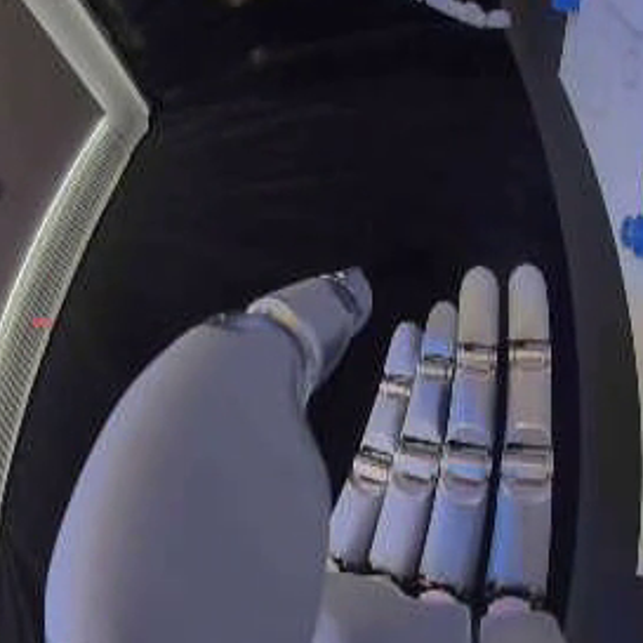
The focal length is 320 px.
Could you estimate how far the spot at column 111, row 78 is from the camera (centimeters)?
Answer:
That's 120.3 cm.
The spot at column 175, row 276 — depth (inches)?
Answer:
33.9 in or so.
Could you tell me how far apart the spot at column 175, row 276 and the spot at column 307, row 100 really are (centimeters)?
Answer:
Estimated: 64.7 cm.
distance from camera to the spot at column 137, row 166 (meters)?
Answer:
Around 1.256 m.
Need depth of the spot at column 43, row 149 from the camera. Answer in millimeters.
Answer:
950 mm from the camera.
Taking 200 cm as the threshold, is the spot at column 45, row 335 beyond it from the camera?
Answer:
No.
